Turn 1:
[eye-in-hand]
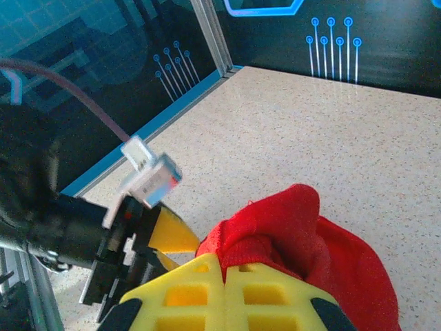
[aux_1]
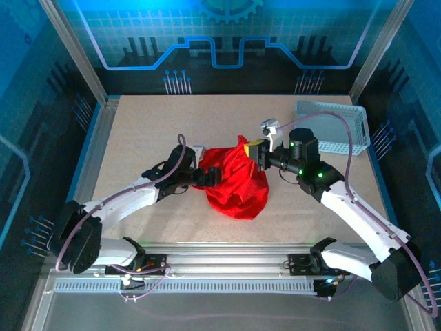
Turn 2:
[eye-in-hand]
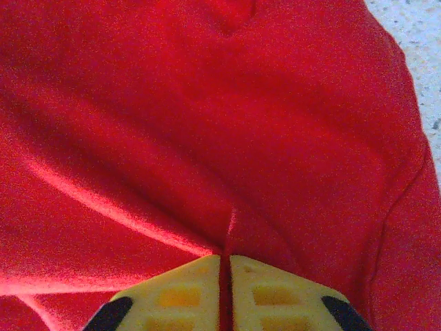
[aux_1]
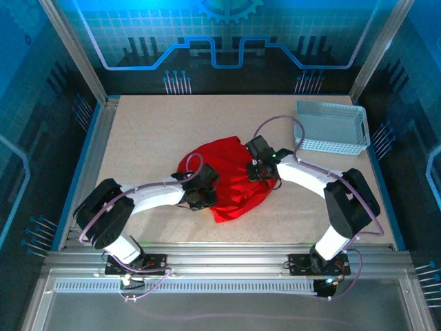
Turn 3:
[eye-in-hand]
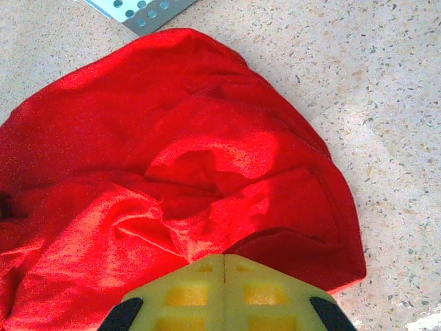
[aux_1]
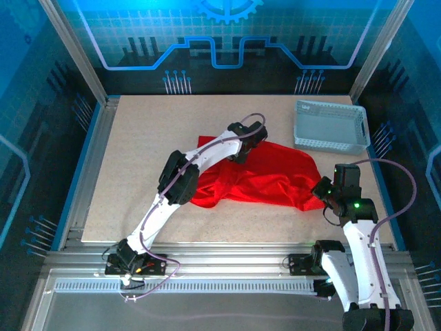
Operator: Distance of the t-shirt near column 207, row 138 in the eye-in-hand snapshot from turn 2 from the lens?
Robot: 5.0 in
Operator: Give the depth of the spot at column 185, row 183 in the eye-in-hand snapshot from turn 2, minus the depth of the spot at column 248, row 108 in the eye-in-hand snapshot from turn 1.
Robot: -20.9 in
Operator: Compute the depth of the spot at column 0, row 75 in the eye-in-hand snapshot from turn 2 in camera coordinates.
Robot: 5.2 in
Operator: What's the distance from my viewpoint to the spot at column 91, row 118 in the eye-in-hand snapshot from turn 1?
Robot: 27.4 in
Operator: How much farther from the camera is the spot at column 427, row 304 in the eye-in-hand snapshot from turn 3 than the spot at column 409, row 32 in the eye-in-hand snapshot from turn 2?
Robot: 1.7 in
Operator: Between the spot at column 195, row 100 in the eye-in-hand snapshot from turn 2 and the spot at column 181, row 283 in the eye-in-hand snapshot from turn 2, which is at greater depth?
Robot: the spot at column 195, row 100 in the eye-in-hand snapshot from turn 2
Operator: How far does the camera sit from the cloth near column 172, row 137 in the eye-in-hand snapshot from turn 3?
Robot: 8.4 in
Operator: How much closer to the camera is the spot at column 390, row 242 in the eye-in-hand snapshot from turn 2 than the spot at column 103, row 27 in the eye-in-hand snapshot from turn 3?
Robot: 8.0 in
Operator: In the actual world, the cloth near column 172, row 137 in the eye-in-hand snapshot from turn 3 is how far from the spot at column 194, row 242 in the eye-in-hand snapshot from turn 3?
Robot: 3.3 in
